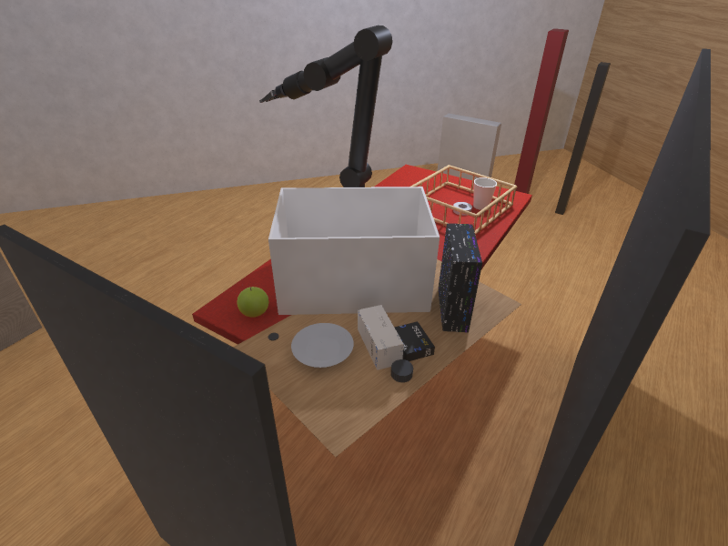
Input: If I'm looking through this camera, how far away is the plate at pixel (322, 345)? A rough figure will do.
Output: 1.03m.
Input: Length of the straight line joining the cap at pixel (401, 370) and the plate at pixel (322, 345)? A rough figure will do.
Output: 0.20m.
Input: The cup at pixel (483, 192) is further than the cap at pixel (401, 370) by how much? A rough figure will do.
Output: 0.58m.
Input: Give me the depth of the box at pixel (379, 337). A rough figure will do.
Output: 0.97m.
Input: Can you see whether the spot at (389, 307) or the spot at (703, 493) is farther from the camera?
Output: The spot at (703, 493).
